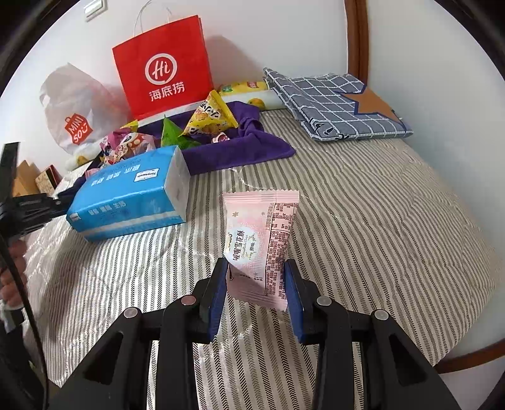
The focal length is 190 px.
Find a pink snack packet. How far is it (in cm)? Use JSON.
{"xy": [260, 218], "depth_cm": 11.2}
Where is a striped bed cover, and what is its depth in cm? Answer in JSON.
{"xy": [383, 235], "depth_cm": 16.3}
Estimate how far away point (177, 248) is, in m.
0.175
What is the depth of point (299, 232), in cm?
17.6
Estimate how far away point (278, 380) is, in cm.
9.6
